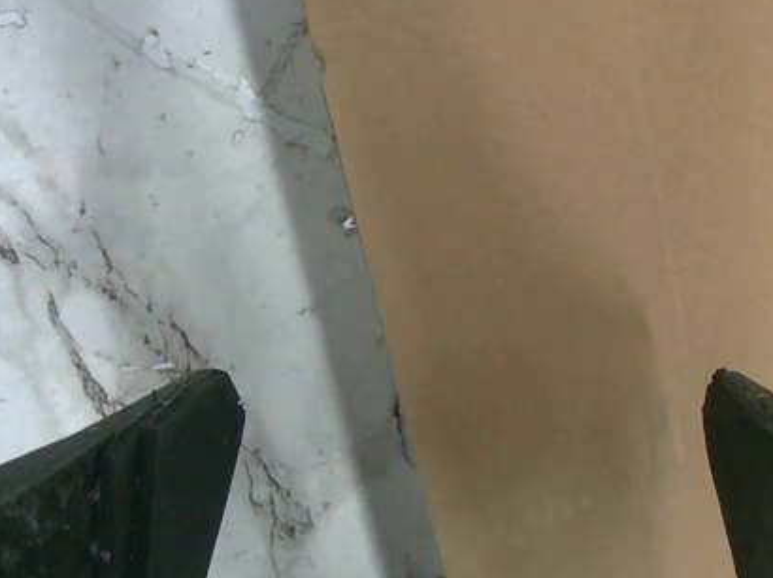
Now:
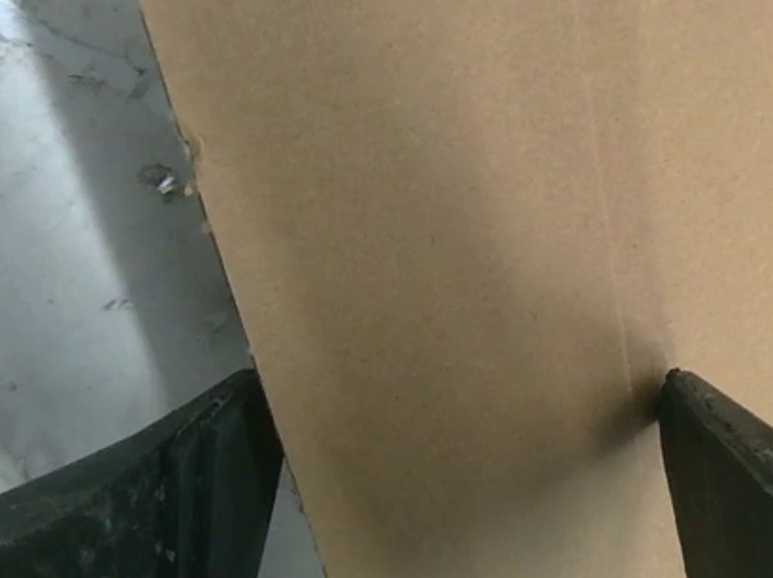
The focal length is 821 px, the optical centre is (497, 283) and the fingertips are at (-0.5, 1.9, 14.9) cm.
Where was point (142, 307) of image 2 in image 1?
[324, 315]
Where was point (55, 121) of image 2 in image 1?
[274, 175]
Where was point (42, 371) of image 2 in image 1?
[252, 357]
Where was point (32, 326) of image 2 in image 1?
[249, 323]
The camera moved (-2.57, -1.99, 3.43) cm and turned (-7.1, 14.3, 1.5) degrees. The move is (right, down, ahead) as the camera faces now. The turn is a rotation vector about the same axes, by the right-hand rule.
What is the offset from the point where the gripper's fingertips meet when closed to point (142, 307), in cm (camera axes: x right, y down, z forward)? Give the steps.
Same point in image 1: (324, 315)
Lens distortion: small
Without the rotation = (324, 315) rotated by (7.1, -14.3, -1.5) degrees = (92, 219)
Disparity in y = 219 − 307 = -88 px
Pixels from centre = 219 − 283 = -64 px
Depth = (focal length × move down − pixels from centre × move ahead) ÷ disparity = (821 × (-1.99) − (-64) × 3.43) ÷ (-88) = (-1633.79 − (-219.52)) ÷ (-88) = -1414.27 ÷ (-88) = 16.1 cm
Right of the camera = (x − centre x) × depth ÷ focal length = (142 − 497) × 16.1 ÷ 821 = -7.0 cm
Down from the camera = (y − centre y) × depth ÷ focal length = (307 − 283) × 16.1 ÷ 821 = 0.5 cm
Offset = (right, down, depth) − fingertips = (-7.0, 0.5, 16.1) − (-0.5, 1.9, 14.9) = (-6.5, -1.4, 1.2) cm
If I closed now, would that point be between the fingertips? no
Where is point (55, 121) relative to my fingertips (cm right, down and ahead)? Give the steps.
Same point in image 1: (274, 175)
Lens distortion: small
Without the rotation = (274, 175) rotated by (7.1, -14.3, -1.5) degrees = (18, 60)
Disparity in y = 60 − 121 = -61 px
Pixels from centre = 60 − 283 = -223 px
Depth = (focal length × move down − pixels from centre × move ahead) ÷ disparity = (821 × (-1.99) − (-223) × 3.43) ÷ (-61) = (-1633.79 − (-764.89)) ÷ (-61) = -868.9 ÷ (-61) = 14.2 cm
Right of the camera = (x − centre x) × depth ÷ focal length = (55 − 497) × 14.2 ÷ 821 = -7.6 cm
Down from the camera = (y − centre y) × depth ÷ focal length = (121 − 283) × 14.2 ÷ 821 = -2.8 cm
Offset = (right, down, depth) − fingertips = (-7.6, -2.8, 14.2) − (-0.5, 1.9, 14.9) = (-7.1, -4.7, -0.7) cm
If I closed now, would that point be between the fingertips? no
